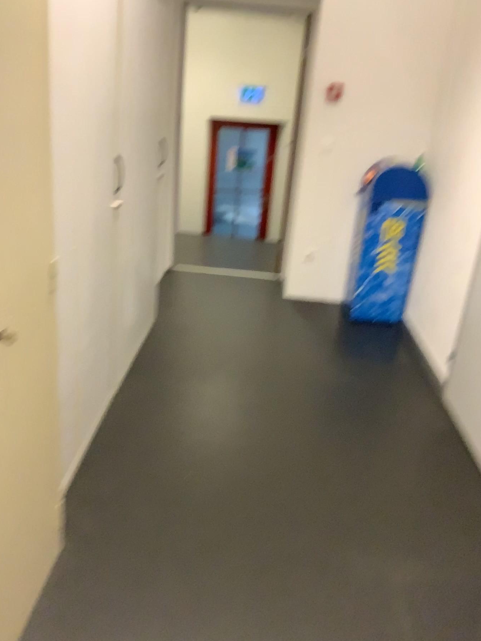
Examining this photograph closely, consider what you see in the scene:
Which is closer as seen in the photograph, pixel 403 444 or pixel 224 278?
pixel 403 444

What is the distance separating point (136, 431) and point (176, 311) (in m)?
1.55

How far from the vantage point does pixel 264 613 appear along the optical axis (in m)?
1.73

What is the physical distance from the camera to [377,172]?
147 inches

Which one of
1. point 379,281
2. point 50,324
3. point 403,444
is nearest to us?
point 50,324

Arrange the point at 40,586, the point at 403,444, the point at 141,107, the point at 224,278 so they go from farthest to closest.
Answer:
the point at 224,278, the point at 141,107, the point at 403,444, the point at 40,586

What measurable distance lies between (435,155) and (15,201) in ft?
10.6

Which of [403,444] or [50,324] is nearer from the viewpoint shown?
[50,324]

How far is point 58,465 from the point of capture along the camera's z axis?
1.83 meters

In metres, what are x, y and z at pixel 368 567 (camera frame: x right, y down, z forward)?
(0.44, 0.84, 1.96)

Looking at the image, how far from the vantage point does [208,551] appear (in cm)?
195

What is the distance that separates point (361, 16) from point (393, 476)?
2959 mm

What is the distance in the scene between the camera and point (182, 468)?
2365 mm

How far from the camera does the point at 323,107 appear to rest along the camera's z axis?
3.98 meters

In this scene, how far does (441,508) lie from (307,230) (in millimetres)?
2451

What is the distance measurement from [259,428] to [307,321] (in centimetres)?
149

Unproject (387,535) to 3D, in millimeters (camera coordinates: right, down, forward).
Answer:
(537, 784, 2107)

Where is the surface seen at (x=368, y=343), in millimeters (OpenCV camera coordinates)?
(838, 146, 3748)

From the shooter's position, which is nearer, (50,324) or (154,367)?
(50,324)

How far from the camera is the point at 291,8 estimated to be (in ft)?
13.3

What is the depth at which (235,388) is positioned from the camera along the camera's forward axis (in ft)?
9.93

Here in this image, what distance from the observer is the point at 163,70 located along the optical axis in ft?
12.8

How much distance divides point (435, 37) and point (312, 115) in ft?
3.03
